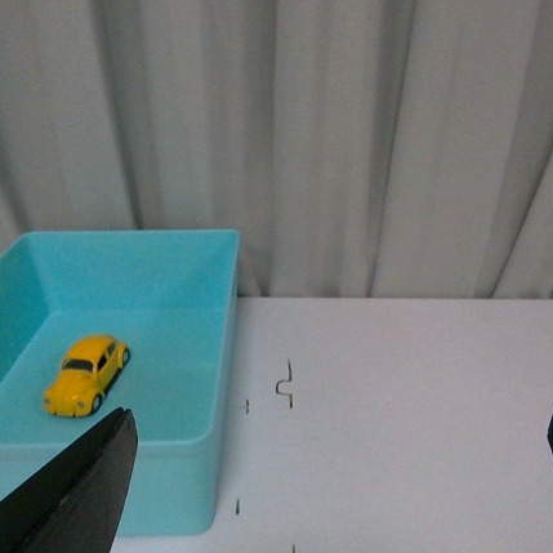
The yellow beetle toy near (87, 374): how wide? From the image, the width of the yellow beetle toy near (87, 374) is estimated at 4.5 centimetres.
wondering how long the yellow beetle toy near (87, 374) is In real life, the yellow beetle toy near (87, 374) is about 8.2 centimetres long.
Camera distance of the yellow beetle toy near (87, 374)? Along the camera's viewing axis, the yellow beetle toy near (87, 374) is 44.6 centimetres out.
